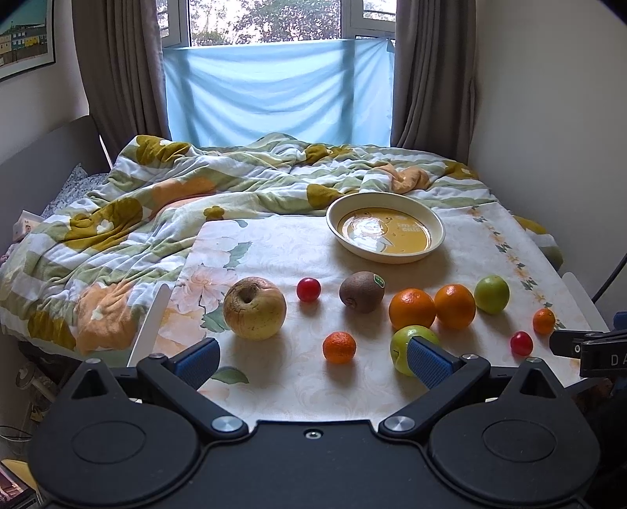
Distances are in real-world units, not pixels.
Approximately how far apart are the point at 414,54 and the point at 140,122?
146.1 centimetres

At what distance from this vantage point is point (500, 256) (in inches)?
17.34

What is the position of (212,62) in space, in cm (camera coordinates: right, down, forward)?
(-54.5, -114.3, 120.5)

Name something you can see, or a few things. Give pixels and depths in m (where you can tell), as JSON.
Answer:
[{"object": "floral-clothed table", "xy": [274, 250], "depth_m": 0.451}, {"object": "window", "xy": [278, 90]}, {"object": "rumpled flowered quilt", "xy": [157, 203], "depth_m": 0.890}, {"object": "kiwi", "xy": [361, 291], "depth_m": 0.337}, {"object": "empty cream bowl", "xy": [386, 228], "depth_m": 0.486}, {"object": "yellow apple", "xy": [255, 307], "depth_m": 0.293}]

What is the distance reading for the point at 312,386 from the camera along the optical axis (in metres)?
0.28

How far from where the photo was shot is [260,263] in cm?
42.9

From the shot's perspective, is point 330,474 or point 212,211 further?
point 212,211

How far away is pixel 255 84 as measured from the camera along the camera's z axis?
1.32m

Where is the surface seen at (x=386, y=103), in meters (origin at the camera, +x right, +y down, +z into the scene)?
(0.417, -0.977, 1.437)

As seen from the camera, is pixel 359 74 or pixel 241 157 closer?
pixel 241 157

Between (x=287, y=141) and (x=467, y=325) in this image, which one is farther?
(x=287, y=141)

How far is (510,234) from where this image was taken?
484 mm

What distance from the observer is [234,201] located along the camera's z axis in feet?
2.82

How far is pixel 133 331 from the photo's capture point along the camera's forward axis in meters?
0.59

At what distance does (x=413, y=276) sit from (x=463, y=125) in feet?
4.41

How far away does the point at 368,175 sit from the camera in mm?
975

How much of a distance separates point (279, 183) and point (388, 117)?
981mm

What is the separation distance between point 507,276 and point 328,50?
146.1 cm
